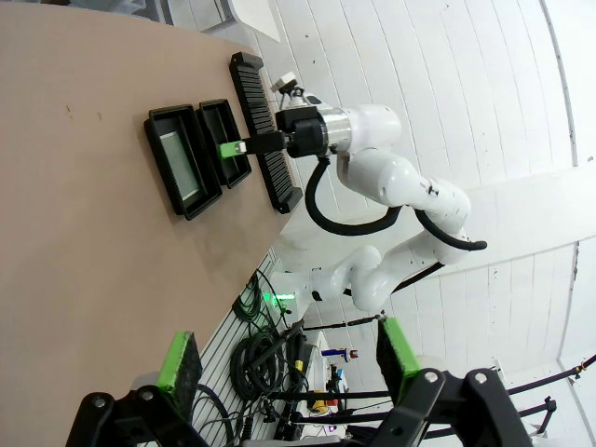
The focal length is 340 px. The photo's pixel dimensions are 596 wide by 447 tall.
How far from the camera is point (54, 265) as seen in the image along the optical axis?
0.30 meters

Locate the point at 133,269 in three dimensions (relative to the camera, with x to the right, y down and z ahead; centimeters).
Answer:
(-22.5, 5.9, 42.8)

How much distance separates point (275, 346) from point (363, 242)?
1.32 metres

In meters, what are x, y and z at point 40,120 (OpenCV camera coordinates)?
(-0.303, -0.126, 0.303)

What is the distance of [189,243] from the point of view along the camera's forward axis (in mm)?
568

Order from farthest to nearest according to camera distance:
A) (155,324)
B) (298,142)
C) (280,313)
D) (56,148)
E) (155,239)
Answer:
(280,313)
(298,142)
(155,239)
(155,324)
(56,148)

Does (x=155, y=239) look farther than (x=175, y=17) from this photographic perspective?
No

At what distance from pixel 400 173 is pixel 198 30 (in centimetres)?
213.9

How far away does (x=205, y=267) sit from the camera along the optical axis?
0.60m

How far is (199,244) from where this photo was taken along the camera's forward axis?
593 mm

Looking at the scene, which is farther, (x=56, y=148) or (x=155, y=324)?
(x=155, y=324)

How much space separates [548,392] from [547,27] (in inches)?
111.79

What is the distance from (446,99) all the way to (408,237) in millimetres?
916

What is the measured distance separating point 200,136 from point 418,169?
1721 mm

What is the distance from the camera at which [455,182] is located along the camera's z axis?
6.553 feet

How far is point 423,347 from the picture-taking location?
8.359ft

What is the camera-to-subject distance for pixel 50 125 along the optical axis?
318 mm

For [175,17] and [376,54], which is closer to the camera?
[376,54]

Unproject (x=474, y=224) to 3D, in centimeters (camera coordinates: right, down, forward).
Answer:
(118.5, -1.4, 202.0)

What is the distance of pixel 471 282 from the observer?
223.9 cm

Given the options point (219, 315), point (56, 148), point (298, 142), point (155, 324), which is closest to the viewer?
point (56, 148)

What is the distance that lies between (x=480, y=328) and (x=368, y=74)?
6.899 feet

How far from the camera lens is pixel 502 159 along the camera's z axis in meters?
1.86
